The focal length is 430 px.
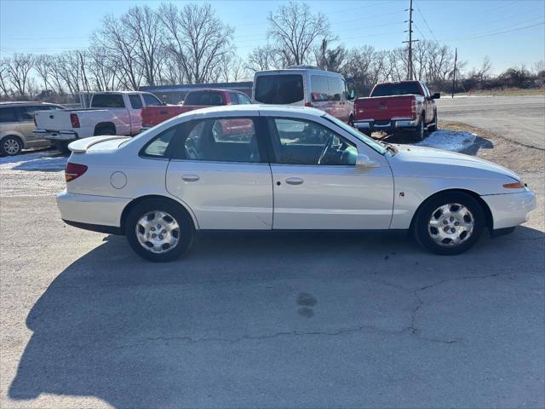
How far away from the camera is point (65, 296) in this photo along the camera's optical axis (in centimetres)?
394

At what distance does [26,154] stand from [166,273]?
42.5 feet

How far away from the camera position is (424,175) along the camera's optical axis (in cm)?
441

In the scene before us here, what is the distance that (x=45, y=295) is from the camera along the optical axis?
399cm

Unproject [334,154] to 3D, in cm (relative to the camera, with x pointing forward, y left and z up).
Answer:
(449, -65, 52)

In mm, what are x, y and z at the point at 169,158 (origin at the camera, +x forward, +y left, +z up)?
(4480, 1077, 487)

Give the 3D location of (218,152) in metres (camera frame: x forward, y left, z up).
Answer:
(4.54, 0.58, 0.56)

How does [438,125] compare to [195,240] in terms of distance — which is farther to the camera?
[438,125]

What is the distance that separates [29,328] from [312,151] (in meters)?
3.03

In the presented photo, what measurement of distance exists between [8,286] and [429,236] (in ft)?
14.1

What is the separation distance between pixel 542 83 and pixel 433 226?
83067mm

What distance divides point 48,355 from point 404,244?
3.76m

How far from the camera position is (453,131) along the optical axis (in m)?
15.2

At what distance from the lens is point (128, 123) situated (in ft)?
48.8

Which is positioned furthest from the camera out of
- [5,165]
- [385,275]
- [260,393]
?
[5,165]

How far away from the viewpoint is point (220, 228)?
4590 mm

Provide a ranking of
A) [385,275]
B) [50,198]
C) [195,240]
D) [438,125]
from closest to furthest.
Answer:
[385,275] < [195,240] < [50,198] < [438,125]

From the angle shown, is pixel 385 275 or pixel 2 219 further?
pixel 2 219

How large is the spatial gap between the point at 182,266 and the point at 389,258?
2217mm

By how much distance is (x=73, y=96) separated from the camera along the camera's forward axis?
71750 millimetres

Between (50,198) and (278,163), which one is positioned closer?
(278,163)

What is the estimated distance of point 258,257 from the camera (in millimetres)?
4727

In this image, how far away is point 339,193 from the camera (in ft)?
14.5
